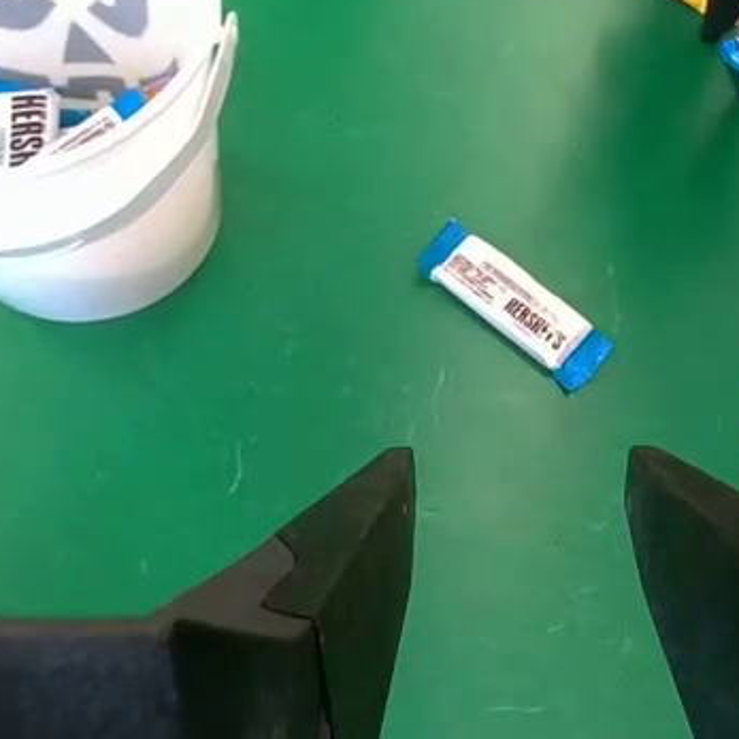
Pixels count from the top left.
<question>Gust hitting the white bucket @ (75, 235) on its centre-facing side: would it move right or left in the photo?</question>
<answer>Left</answer>
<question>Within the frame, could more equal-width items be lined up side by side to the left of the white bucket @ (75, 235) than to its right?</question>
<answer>No</answer>
